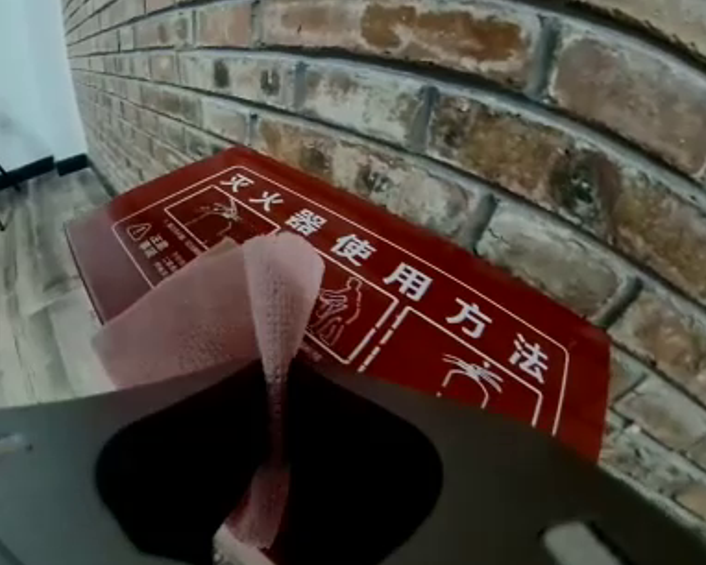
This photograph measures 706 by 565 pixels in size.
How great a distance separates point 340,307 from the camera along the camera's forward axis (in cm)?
14.5

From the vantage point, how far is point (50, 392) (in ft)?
1.40

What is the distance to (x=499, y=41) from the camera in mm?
124

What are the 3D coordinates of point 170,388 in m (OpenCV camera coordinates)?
(-0.049, 0.032, 0.067)

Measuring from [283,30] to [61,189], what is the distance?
5.229ft

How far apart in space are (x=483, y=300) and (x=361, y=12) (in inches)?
8.26

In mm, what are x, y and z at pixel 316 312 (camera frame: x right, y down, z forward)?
(-18, 16, 141)

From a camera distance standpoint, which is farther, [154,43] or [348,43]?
[154,43]

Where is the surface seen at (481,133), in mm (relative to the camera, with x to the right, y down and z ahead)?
(87, -91, 163)

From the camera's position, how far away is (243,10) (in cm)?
17.9

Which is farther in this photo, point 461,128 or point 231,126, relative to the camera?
point 231,126

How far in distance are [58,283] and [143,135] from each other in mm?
627

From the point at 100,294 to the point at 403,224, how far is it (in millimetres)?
202

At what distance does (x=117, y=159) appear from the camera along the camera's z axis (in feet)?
2.15

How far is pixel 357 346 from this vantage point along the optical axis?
5.25 inches

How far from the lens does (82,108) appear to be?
736 mm

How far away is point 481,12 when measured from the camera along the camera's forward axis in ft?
0.38

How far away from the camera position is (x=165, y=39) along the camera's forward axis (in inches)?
9.84

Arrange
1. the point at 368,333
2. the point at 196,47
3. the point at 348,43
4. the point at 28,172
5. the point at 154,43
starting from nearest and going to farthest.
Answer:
the point at 368,333 → the point at 348,43 → the point at 196,47 → the point at 154,43 → the point at 28,172

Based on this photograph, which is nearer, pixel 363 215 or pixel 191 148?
pixel 363 215

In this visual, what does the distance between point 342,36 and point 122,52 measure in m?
0.58

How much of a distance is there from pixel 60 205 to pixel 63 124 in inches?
21.26

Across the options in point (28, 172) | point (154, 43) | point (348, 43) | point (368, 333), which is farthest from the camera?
point (28, 172)
